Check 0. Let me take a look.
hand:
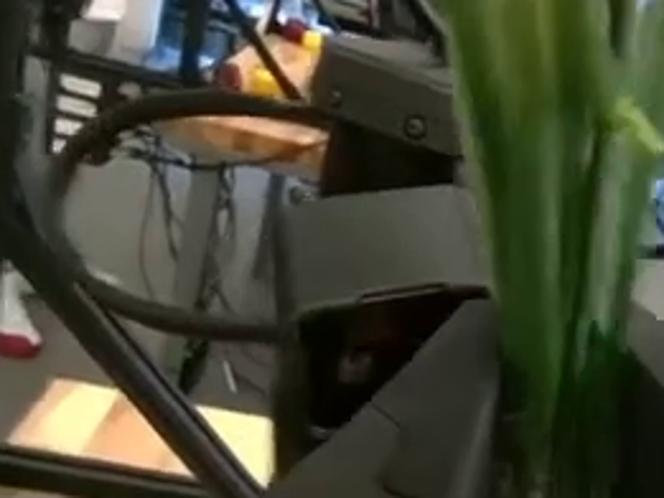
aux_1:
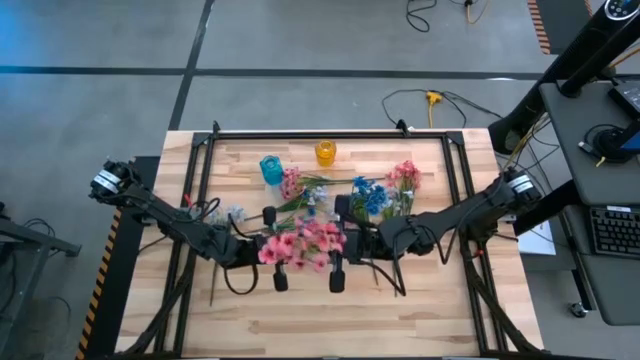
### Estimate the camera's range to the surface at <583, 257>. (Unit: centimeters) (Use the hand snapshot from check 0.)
8.3 centimetres

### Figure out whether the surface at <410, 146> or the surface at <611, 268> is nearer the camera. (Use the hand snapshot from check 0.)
the surface at <611, 268>

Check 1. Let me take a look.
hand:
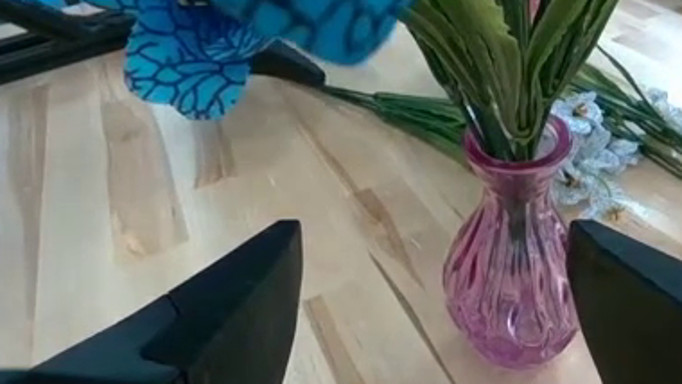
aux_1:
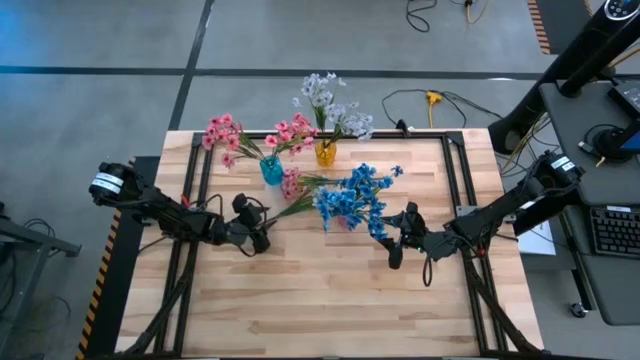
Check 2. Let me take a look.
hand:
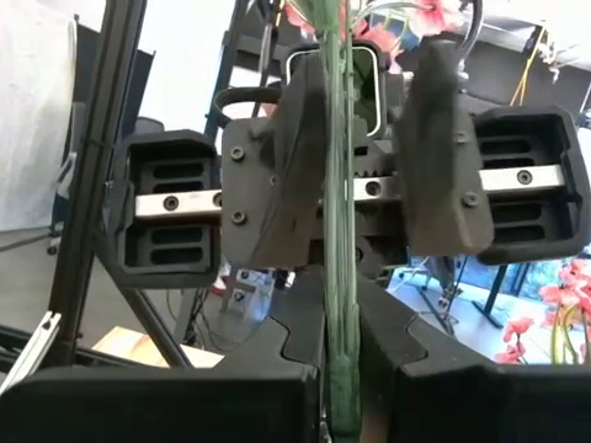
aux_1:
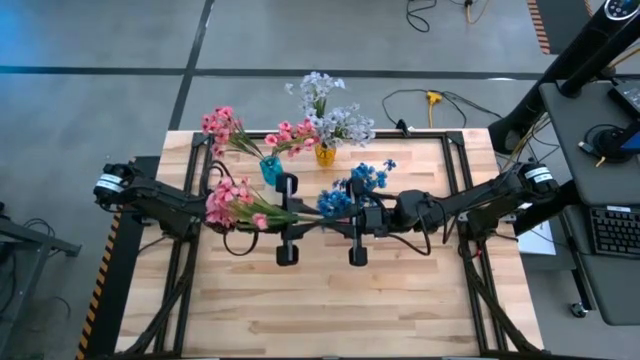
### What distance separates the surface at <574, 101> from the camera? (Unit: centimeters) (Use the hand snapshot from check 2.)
425.2 centimetres

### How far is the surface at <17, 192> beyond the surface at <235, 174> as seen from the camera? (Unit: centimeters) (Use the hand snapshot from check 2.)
295.0 centimetres

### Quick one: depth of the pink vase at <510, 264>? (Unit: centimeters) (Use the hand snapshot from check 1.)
21.1 centimetres

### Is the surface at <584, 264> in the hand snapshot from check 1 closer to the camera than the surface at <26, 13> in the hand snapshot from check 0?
yes

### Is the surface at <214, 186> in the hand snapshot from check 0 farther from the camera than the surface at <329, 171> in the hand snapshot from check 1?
yes

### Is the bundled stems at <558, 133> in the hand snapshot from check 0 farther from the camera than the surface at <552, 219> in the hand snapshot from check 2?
no

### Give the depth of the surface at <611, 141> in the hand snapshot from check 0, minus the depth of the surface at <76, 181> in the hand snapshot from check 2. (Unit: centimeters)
-43.3 centimetres

